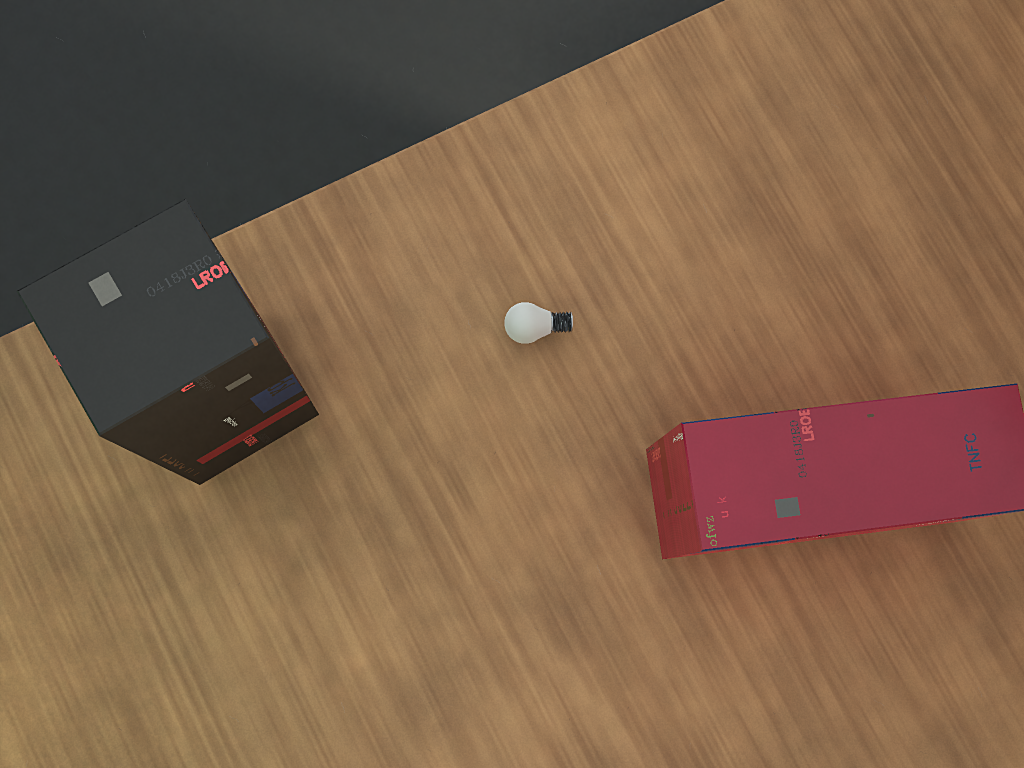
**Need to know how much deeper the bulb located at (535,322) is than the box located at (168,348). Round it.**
18 cm

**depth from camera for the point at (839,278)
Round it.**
66 cm

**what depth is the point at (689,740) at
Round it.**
61 cm

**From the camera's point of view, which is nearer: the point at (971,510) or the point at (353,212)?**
the point at (971,510)

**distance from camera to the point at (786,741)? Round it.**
61 cm

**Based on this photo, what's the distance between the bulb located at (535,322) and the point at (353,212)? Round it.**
12 cm

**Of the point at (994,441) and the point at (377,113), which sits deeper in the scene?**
the point at (377,113)

